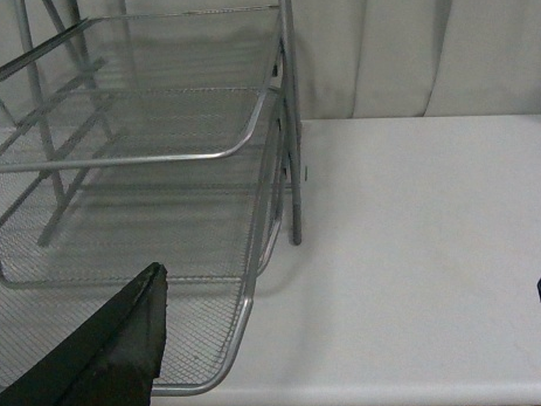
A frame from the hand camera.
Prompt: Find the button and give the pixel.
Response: not found

